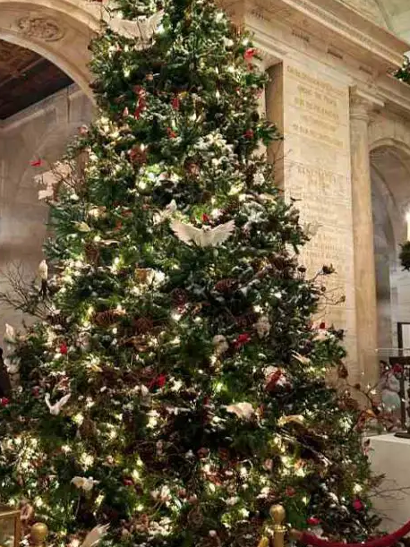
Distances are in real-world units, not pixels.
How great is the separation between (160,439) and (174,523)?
0.47 meters

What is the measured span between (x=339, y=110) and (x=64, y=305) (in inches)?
251

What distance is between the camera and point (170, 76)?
4.75 metres

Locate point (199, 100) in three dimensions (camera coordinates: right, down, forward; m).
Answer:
(-0.04, -1.22, 4.62)

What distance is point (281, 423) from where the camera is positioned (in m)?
3.99

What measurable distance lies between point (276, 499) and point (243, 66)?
3170 mm

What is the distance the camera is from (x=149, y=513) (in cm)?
373

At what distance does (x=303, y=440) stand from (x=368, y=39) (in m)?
7.24

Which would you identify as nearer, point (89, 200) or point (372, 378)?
point (89, 200)

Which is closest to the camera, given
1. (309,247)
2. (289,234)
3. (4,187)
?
(289,234)

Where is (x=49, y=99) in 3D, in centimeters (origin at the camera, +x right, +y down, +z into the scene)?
(-274, -307, 1131)

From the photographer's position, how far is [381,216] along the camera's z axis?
55.2 ft

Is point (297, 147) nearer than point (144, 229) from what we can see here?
No

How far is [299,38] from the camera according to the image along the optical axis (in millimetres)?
8907

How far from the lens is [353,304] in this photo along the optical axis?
365 inches

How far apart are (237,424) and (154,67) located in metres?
2.67

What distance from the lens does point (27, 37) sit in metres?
7.36

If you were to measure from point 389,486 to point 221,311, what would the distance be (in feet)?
8.28

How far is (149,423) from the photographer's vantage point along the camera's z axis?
149 inches

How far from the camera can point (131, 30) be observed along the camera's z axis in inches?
187

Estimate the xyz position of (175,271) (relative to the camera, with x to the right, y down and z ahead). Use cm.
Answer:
(-19, -1, 416)

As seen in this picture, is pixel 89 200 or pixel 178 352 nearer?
pixel 178 352

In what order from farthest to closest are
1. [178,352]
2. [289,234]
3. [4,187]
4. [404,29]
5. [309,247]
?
[404,29] > [4,187] > [309,247] > [289,234] > [178,352]
